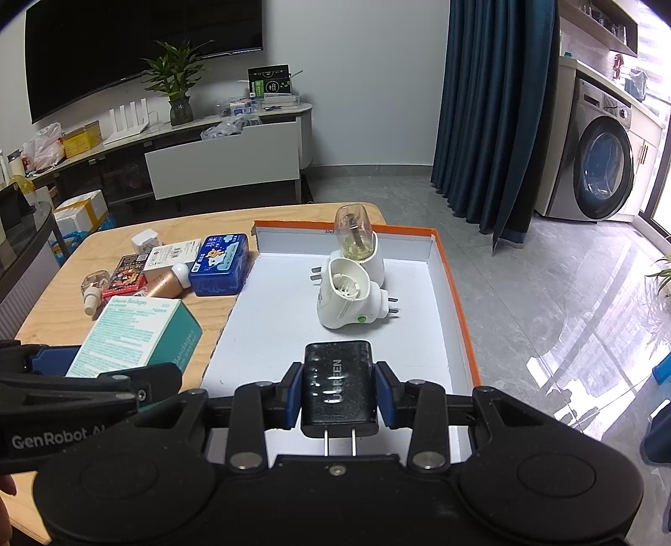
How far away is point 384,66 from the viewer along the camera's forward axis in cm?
124.1

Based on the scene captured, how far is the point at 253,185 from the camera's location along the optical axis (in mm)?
1537

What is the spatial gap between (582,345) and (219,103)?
184.6 cm

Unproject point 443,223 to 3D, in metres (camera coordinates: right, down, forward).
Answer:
(0.465, -0.313, 1.295)

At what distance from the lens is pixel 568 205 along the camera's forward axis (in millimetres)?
1332

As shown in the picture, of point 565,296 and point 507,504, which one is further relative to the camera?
point 565,296

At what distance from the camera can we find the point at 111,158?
1.022 meters

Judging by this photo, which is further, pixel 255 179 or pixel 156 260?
pixel 255 179

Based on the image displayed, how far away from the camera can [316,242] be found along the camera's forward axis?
39.3 centimetres

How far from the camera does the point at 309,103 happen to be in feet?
4.443

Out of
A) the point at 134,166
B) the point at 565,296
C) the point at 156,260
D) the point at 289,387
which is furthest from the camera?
the point at 134,166

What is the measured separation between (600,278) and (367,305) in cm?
140.7

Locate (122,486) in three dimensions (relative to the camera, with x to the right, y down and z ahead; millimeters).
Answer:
(-40, 36, 40)

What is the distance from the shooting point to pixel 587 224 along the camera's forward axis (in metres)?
1.444

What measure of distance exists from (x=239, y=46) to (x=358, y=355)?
152.9 cm

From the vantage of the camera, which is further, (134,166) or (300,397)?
(134,166)

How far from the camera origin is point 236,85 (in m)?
1.223

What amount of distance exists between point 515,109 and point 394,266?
998 mm

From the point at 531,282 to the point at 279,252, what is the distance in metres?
0.998

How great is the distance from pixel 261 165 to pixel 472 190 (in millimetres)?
877

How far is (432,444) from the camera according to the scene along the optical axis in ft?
0.207

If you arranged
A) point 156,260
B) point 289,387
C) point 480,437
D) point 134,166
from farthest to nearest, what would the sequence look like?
point 134,166 → point 156,260 → point 289,387 → point 480,437

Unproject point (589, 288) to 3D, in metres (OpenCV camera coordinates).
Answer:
(1.060, -0.027, 0.997)
